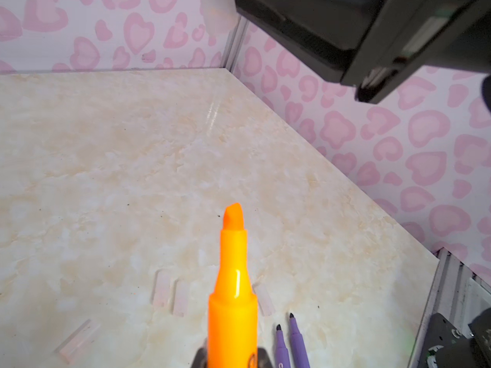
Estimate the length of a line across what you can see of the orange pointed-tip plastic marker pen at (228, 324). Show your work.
Real size ≈ 1.4 cm
Opposite edges: (208, 324), (257, 325)
Size in the image = √((257 − 208)² + (325 − 324)²) = 49 px
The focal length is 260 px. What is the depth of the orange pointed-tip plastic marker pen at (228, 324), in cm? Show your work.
Depth = focal length × real size ÷ size in the image = 260 × 1.4 ÷ 49 = 7.4 cm
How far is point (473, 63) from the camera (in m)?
0.098
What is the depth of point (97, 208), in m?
0.334
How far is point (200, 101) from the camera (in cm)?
59.1
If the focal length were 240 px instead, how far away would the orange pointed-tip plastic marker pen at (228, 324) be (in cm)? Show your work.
Depth = focal length × real size ÷ size in the image = 240 × 1.4 ÷ 49 = 6.9 cm
